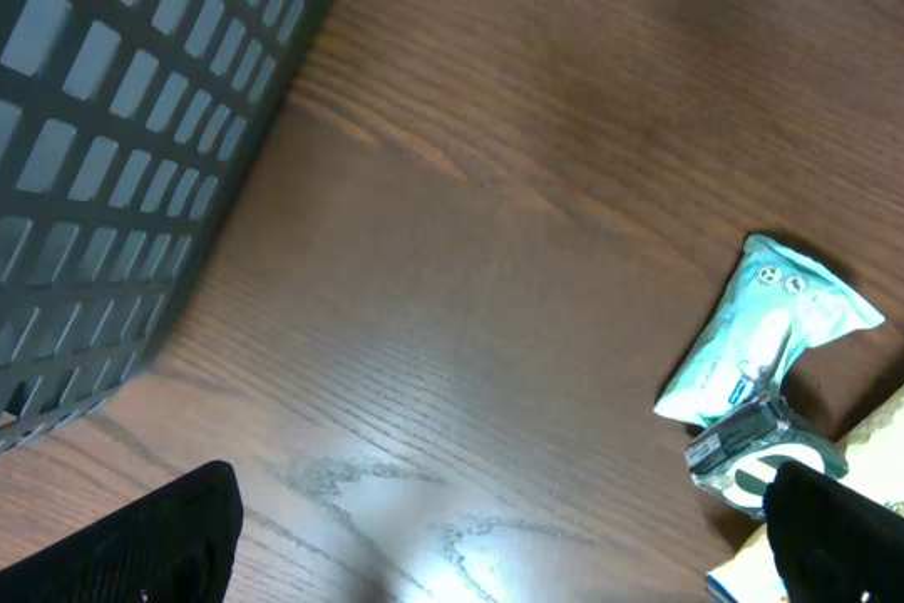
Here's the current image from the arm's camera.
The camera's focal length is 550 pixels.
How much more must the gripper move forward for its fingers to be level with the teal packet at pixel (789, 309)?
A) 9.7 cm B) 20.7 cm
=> B) 20.7 cm
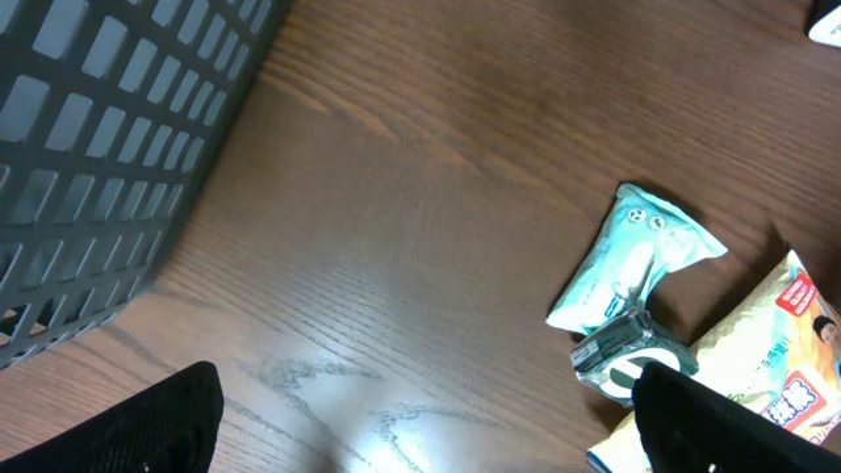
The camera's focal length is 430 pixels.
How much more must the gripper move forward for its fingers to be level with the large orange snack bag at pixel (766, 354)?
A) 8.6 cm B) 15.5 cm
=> B) 15.5 cm
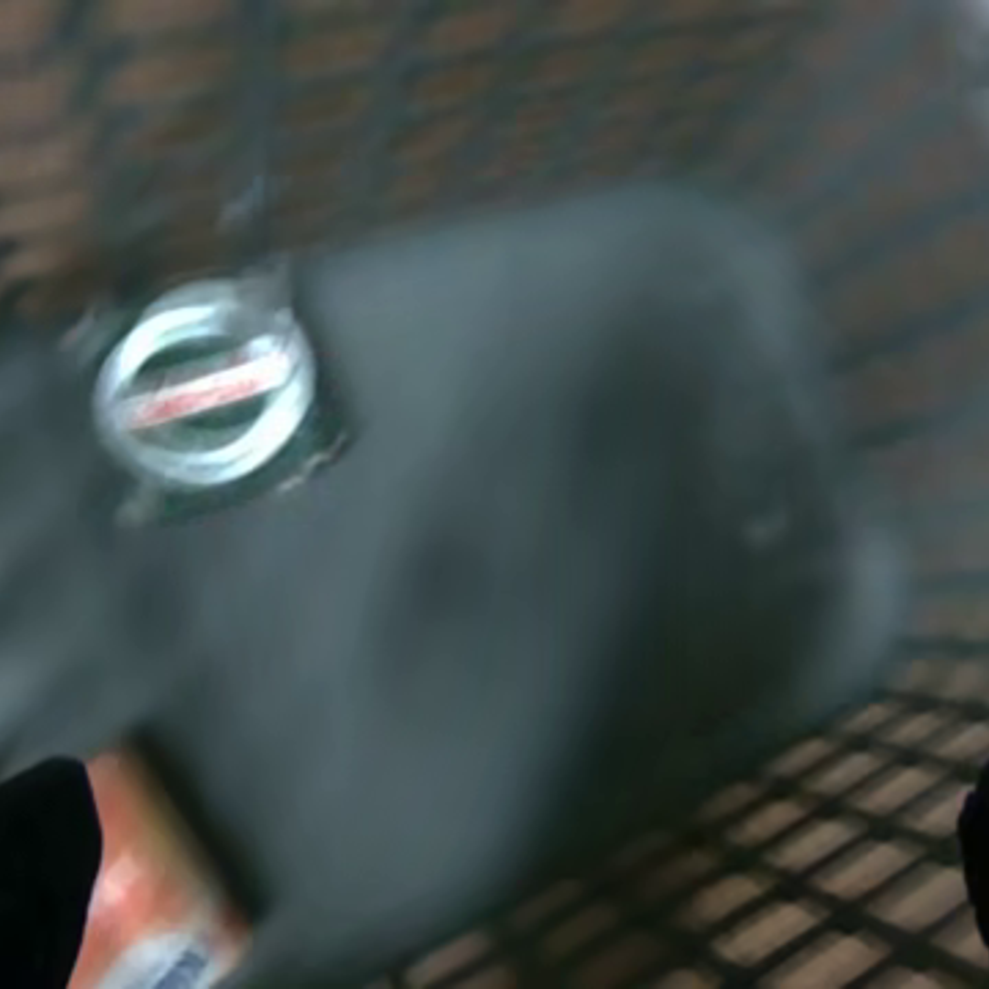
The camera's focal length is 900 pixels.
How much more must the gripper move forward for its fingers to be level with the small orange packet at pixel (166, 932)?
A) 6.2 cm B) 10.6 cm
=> B) 10.6 cm
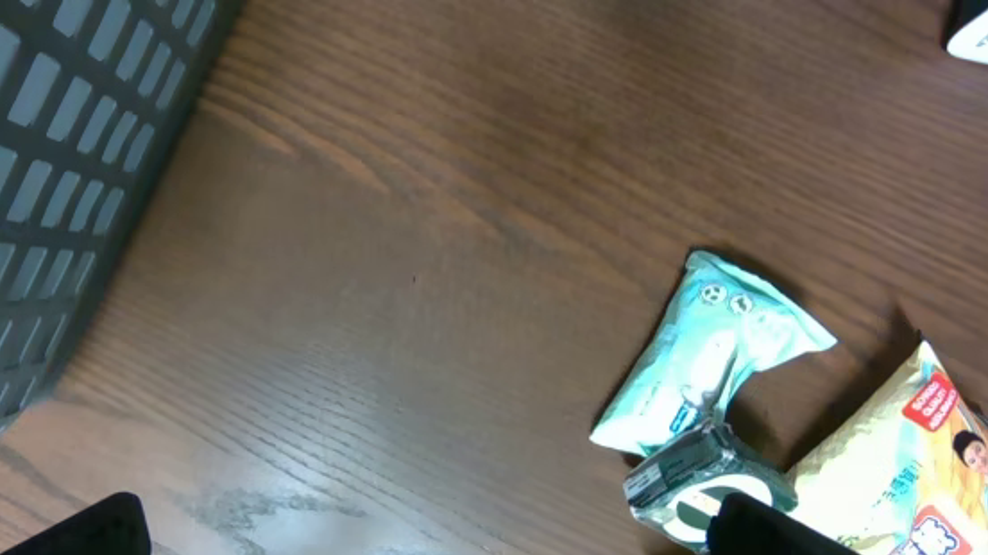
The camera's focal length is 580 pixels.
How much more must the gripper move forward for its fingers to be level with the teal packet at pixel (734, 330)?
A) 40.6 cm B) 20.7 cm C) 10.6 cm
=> B) 20.7 cm
